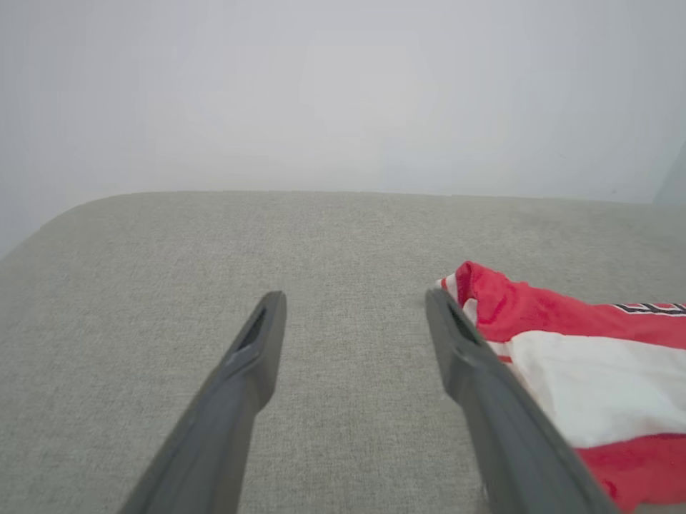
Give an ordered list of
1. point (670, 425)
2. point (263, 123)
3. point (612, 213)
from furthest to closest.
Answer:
point (263, 123), point (612, 213), point (670, 425)

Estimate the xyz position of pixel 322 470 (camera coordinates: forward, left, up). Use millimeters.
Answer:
(184, 10, -110)

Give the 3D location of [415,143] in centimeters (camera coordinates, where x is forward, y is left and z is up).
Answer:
(61.1, -12.9, 20.2)

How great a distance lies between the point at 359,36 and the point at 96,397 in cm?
53.2

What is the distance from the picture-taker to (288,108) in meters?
0.57

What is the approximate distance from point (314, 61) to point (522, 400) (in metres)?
0.57

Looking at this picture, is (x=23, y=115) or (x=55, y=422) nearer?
(x=55, y=422)

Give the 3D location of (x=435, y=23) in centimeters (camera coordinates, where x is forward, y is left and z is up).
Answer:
(50.1, -13.7, 34.8)

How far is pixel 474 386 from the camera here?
0.07 meters

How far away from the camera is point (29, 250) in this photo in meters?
0.36

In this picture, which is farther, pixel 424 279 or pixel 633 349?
pixel 424 279

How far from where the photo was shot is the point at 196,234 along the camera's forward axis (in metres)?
0.37

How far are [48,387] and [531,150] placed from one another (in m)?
0.73

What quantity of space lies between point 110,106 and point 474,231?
576 mm

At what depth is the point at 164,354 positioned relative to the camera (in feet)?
0.79

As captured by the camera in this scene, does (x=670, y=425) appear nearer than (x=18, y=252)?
Yes

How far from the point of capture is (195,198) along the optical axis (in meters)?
0.45

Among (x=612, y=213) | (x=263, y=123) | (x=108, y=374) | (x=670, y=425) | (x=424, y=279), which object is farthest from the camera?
(x=263, y=123)

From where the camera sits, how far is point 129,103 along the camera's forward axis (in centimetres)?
55.1

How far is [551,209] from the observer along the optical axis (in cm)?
42.9

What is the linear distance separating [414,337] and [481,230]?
18.0cm

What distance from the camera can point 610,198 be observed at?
2.295ft

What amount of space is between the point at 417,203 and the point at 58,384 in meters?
0.38
